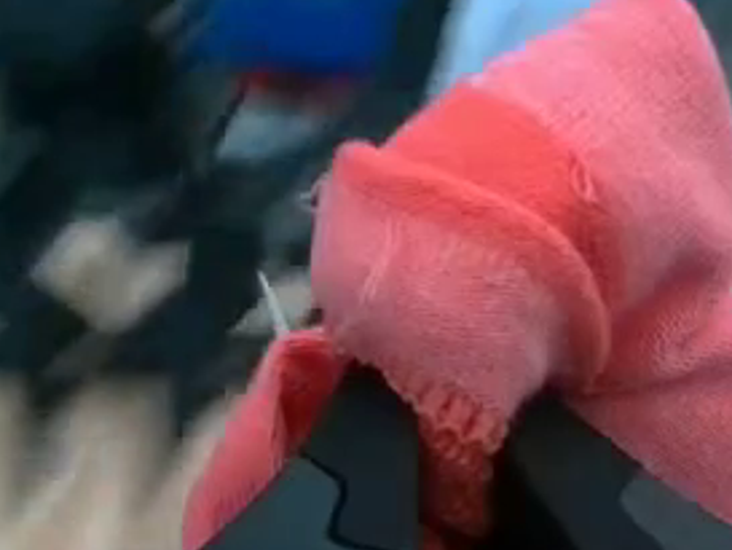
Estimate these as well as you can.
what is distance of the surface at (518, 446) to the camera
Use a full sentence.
Measured from the camera, the surface at (518, 446) is 0.080 metres away.
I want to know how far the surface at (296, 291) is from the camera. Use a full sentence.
From the viewpoint of this photo, the surface at (296, 291) is 0.607 metres away.
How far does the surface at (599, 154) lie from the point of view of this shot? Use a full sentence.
The surface at (599, 154) is at a depth of 0.098 metres.
